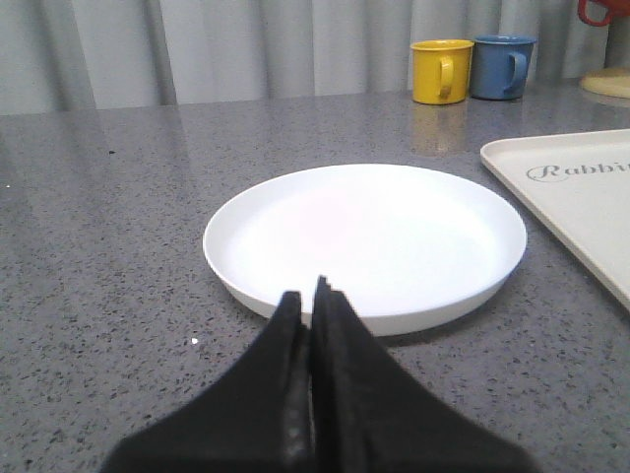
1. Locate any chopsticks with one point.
No chopsticks in view.
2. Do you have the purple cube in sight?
No.
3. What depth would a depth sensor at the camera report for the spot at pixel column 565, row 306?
0.238 m.
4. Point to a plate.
column 364, row 241
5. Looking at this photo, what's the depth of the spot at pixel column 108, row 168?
0.468 m.
